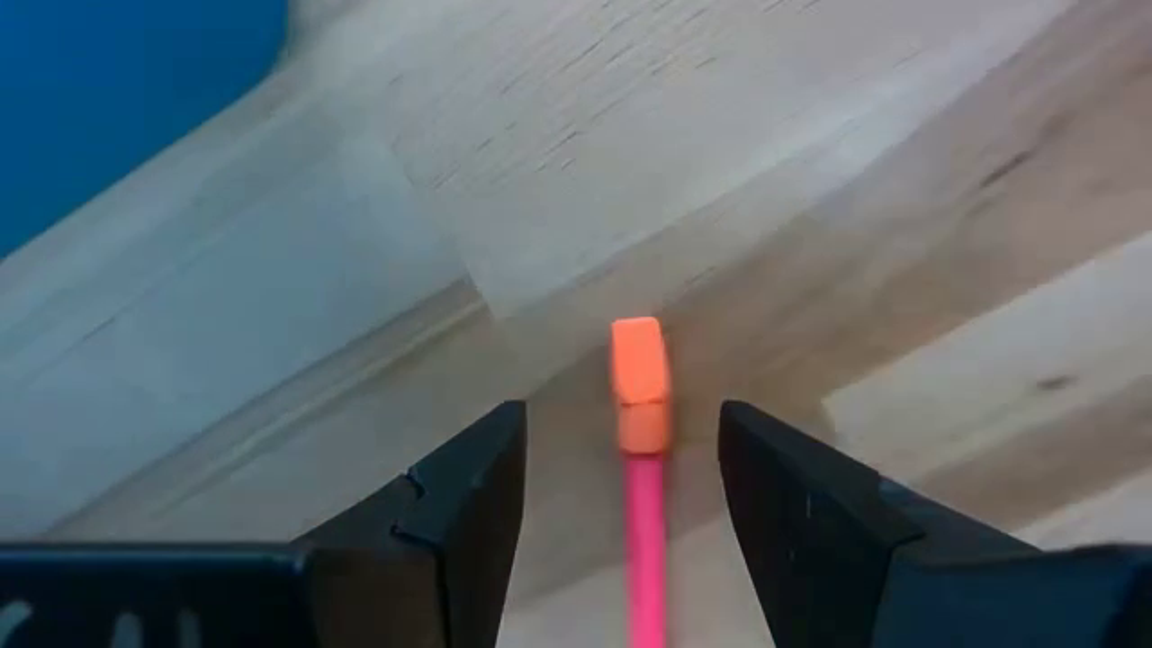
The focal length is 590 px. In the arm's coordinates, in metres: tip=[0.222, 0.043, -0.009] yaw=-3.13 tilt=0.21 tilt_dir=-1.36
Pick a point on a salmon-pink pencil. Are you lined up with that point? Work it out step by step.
Salmon-pink pencil: pixel (641, 377)
Going straight down, the gripper lands at: (633, 431)
Error right in the image ≈ 0.001 m
Error up in the image ≈ 0.011 m
Image right, in the arm's axes = (cos(yaw), sin(yaw)) = (cos(-3.13), sin(-3.13)) = (-1.000, -0.012)
Image up, in the arm's axes = (-sin(yaw), cos(yaw)) = (0.012, -1.000)
Move = error right × image right + error up × image up = 0.001 × (-1.000, -0.012) + 0.011 × (0.012, -1.000) = (-0.001, -0.011) m
New position = tip + move = (0.222, 0.043) + (-0.001, -0.011) = (0.221, 0.032) m
Length of the move = √((-0.001)² + (-0.011)²) = 0.011 m
Lined up (within 0.02 m)? 0.011 < 0.02, so yes
